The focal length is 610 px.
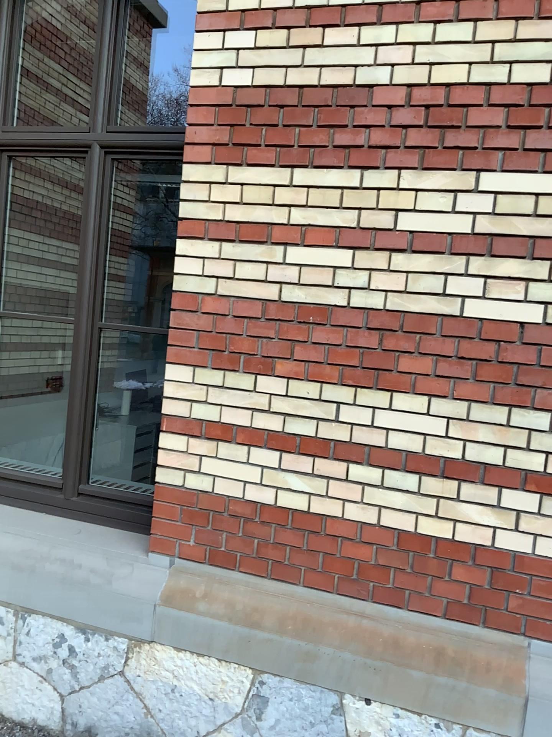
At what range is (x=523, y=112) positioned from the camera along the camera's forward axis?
2.02 metres

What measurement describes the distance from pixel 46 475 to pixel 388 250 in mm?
1900

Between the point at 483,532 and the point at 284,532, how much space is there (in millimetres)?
712

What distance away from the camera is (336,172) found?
221cm

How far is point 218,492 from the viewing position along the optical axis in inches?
93.8

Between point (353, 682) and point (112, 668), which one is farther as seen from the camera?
point (112, 668)

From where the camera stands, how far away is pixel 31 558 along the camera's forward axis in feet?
8.42

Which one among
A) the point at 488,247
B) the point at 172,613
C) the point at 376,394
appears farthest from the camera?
the point at 172,613

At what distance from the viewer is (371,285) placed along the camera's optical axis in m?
2.19

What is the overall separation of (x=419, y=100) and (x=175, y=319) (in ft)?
3.93

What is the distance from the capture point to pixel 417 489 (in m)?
2.16

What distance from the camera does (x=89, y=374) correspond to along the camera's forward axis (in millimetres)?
2791

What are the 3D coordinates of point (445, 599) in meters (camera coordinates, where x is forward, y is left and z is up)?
(2.15, -0.60, -0.84)

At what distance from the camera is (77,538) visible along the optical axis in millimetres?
2600

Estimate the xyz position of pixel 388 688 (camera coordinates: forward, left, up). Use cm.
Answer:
(211, -39, -113)

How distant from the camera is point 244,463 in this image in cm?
235

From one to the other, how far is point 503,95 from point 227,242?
1080 millimetres

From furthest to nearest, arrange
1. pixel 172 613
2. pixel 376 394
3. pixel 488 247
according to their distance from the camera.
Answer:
pixel 172 613 → pixel 376 394 → pixel 488 247

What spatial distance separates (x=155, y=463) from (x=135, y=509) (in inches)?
14.8

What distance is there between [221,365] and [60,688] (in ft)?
4.92

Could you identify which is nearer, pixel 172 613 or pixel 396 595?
pixel 396 595

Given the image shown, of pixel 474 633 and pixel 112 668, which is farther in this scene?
pixel 112 668

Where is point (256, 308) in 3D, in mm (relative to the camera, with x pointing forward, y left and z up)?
(2312, 72, 198)
